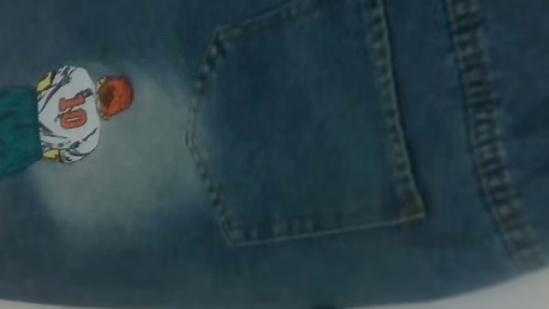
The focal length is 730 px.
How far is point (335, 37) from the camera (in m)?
0.333
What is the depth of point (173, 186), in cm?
38.9
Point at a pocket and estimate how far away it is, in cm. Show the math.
Pixel: (308, 106)
Edge pixels: (272, 10), (318, 236)
Size in the image = √((318 - 272)² + (236 - 10)²) = 231 px
Real size ≈ 11.2 cm
Distance from the camera = focal length · real size / size in the image = 730 · 11.2 / 231 = 35.4 cm
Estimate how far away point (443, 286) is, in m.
0.301
